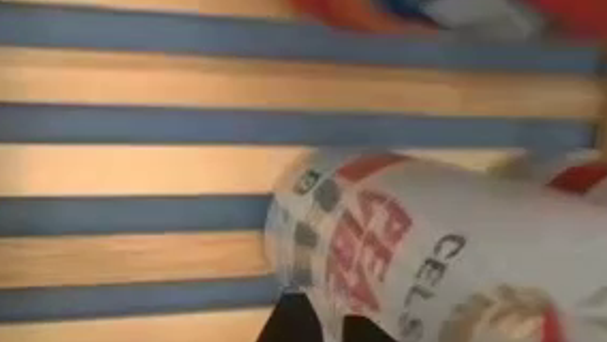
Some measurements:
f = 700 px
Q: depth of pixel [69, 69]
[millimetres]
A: About 202 mm from the camera.
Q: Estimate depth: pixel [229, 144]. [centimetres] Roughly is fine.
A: 22 cm or so.
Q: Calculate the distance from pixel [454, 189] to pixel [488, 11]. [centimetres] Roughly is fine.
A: Around 5 cm, point to point.
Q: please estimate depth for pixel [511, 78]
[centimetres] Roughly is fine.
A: Estimated at 26 cm.
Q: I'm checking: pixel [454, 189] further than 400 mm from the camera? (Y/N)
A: N
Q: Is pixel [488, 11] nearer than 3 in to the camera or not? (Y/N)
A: N
